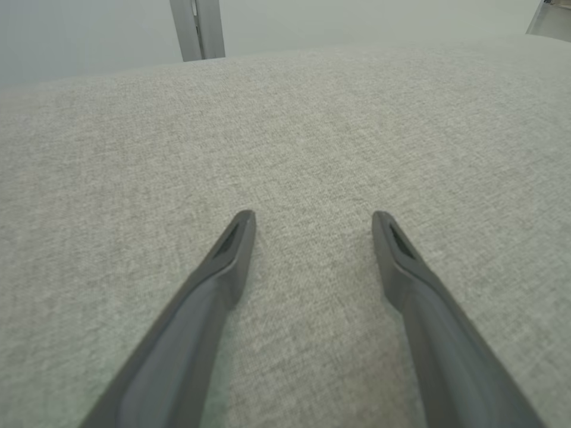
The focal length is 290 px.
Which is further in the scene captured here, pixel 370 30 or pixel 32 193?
pixel 370 30

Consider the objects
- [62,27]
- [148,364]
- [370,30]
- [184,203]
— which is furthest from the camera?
[370,30]

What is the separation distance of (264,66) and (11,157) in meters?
0.16

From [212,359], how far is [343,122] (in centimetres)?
13.4

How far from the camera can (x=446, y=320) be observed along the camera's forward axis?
6.3cm

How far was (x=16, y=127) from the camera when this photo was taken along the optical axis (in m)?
0.16

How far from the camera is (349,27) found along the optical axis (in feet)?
1.87

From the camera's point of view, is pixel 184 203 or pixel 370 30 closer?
pixel 184 203

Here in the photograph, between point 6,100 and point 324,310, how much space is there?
0.766ft

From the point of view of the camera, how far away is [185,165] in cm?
13.4

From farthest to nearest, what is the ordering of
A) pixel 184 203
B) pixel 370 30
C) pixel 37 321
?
pixel 370 30
pixel 184 203
pixel 37 321

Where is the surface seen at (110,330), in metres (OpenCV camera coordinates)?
(-0.050, 0.033, 0.085)

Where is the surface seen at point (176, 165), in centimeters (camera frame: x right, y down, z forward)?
(-4.9, -2.2, 13.4)

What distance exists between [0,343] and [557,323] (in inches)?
6.57

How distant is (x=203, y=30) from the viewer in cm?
49.3

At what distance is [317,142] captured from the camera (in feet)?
0.48

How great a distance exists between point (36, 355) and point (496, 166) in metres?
0.19

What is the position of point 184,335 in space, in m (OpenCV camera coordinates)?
(-0.023, 0.027, 0.067)

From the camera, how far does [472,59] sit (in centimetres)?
23.8

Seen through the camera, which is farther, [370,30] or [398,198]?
[370,30]

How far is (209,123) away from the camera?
0.16 m

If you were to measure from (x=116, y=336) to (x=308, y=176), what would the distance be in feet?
0.29

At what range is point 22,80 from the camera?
1.422 feet
